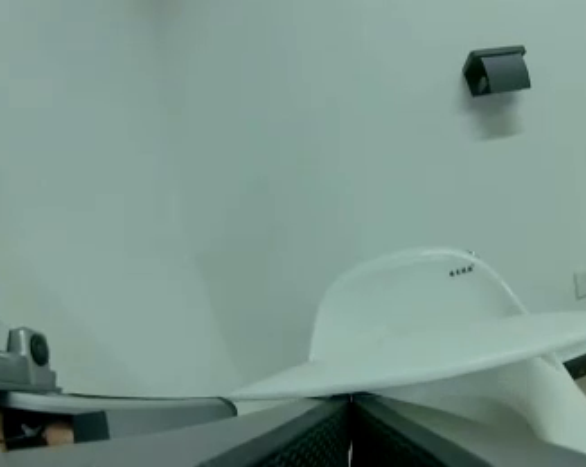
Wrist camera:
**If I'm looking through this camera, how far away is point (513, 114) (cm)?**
Estimated at 61.7 cm.

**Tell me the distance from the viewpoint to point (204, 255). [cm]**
It's 98.7 cm away.

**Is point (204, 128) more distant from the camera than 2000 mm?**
No

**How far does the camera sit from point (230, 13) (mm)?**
That's 936 mm.

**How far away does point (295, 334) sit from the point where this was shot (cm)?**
I'd say 87.7 cm.

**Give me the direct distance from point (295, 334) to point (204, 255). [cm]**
Approximately 43.0 cm.

